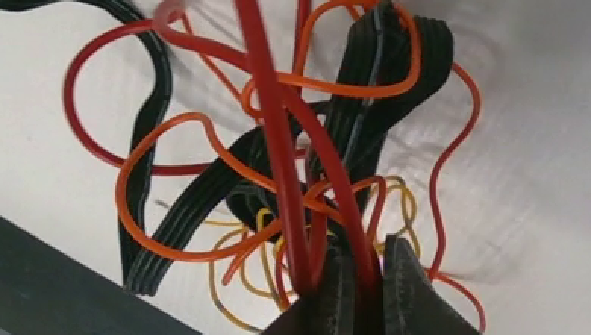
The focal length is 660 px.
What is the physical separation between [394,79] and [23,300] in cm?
31.1

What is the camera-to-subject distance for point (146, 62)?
0.716 feet

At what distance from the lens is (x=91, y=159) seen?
26.7cm

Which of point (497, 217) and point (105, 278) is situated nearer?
point (497, 217)

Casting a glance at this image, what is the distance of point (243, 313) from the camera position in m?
0.29

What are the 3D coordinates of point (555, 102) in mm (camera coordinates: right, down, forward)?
(65, -16, 156)

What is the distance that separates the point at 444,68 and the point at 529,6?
0.02m

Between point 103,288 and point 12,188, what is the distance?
0.212 ft

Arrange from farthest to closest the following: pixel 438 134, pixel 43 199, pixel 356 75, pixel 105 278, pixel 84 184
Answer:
pixel 105 278 → pixel 43 199 → pixel 84 184 → pixel 438 134 → pixel 356 75

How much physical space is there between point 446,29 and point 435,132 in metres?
0.04

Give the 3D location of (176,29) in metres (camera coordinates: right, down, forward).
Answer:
(-0.035, -0.041, 0.201)

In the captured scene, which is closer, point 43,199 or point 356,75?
point 356,75

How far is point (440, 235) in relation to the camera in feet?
0.66

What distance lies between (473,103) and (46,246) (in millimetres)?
240

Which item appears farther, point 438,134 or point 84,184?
point 84,184

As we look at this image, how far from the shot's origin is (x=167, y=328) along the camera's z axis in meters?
0.33

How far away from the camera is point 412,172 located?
0.19 m

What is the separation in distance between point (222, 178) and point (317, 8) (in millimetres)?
51

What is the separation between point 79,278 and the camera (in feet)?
1.11

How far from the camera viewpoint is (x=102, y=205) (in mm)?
286

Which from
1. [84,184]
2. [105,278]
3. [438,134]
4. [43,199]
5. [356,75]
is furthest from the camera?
[105,278]

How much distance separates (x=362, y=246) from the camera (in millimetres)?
127

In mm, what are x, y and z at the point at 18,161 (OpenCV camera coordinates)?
(-116, -2, 294)
